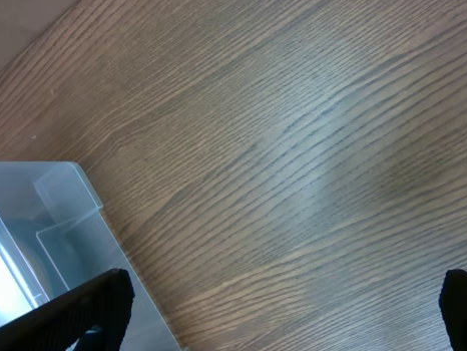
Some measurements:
What forward distance along the gripper's pointing direction separates the fingertips from the container at (34, 205) (inches)? Roughly is fine. Say it as you would aloud.
Nine inches
gripper has to go left to reach the container at (34, 205)? Yes or no?
Yes
